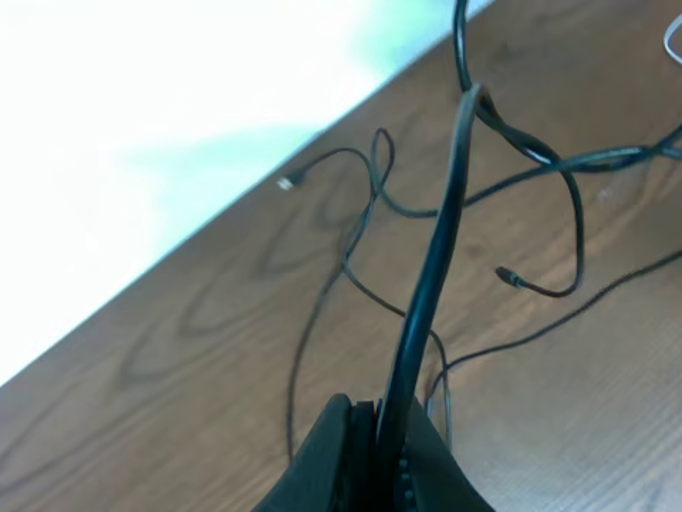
### Work out how far the surface at [623, 465] is from the surface at [236, 344]. Reply in plain English.
It's about 41.1cm.

### In the actual world, the surface at [658, 481] is how far from the surface at [97, 357]? Reply in plain English.
Just about 60.8cm.

### At what distance from the camera does the surface at [658, 481] appear? Reply in plain English.
Maybe 39.6cm.

### does the camera sit more than 70cm from the surface at [76, 212]
(Y/N)
N

### The surface at [591, 252] is how far from the surface at [488, 444]? Reply in plain English.
Around 23.2cm.

### Seen from the camera, which is farther off, the surface at [623, 465] or the surface at [97, 357]? Reply in plain English.
The more distant is the surface at [97, 357].

